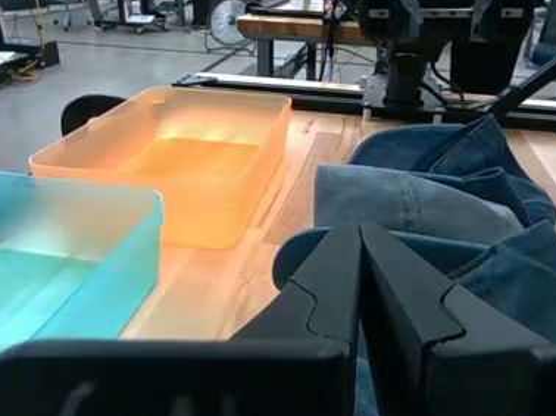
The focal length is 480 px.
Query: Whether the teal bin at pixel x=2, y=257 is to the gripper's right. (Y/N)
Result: N
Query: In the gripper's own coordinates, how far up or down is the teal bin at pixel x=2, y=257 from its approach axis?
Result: The TCP, moving up or down in the gripper frame to center on the teal bin at pixel x=2, y=257, needs to go 14.6 centimetres down.
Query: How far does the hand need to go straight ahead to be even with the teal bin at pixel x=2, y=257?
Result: The along-axis distance from the fingertips to the teal bin at pixel x=2, y=257 works out to 23.6 centimetres.
